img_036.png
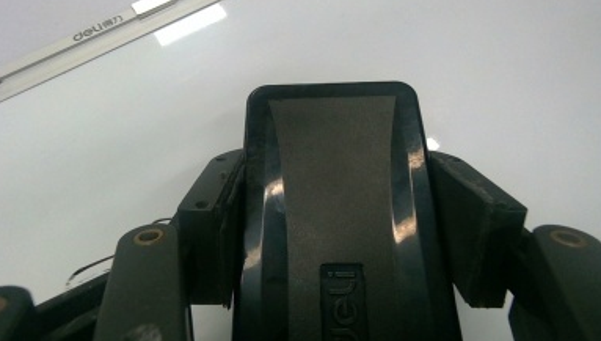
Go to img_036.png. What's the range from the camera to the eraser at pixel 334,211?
3.1 inches.
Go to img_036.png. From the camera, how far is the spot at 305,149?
3.4 inches.
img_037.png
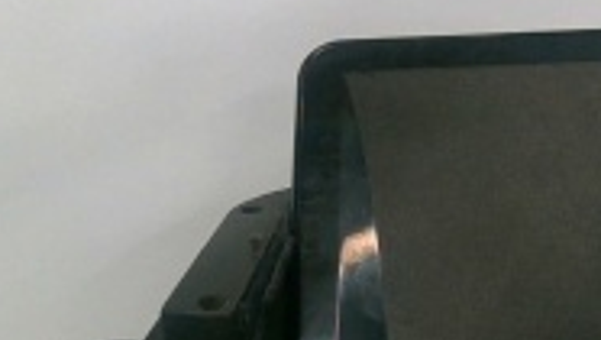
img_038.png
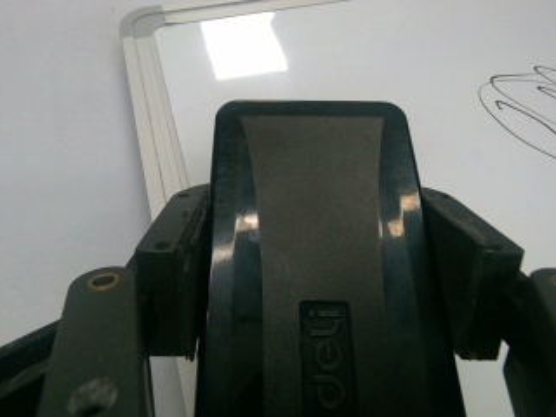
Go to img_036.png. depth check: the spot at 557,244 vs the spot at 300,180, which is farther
The spot at 300,180.
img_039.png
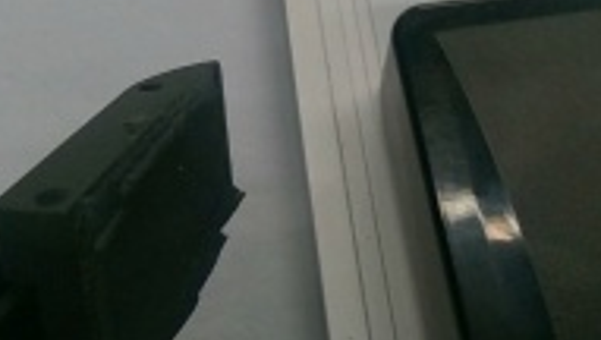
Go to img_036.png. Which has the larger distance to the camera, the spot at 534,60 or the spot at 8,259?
The spot at 534,60.
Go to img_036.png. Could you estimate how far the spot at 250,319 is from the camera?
2.8 inches.
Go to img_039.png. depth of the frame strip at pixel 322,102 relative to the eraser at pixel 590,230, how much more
1.4 inches.
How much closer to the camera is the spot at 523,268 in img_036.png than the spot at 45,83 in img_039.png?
3.4 inches.
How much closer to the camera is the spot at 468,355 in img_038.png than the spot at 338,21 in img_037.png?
2.7 inches.
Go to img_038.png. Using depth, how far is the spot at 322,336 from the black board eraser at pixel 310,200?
1.2 inches.
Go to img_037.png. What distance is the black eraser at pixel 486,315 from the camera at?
3.0 inches.
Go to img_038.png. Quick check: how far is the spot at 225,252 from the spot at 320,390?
1.3 inches.
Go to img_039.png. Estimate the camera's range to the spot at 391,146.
5.1 inches.
